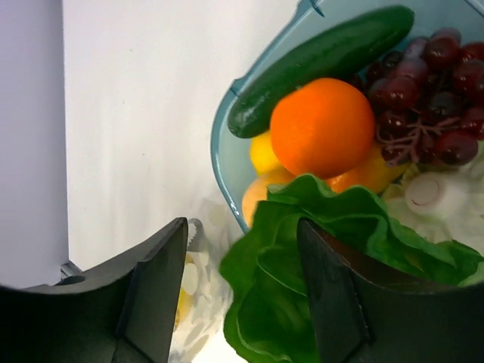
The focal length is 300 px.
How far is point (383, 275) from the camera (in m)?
0.075
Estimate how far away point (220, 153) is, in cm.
30.9
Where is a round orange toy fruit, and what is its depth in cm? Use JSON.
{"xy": [321, 122], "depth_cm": 19.7}
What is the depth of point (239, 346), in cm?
14.6
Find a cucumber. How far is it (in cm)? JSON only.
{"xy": [338, 52], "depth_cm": 22.9}
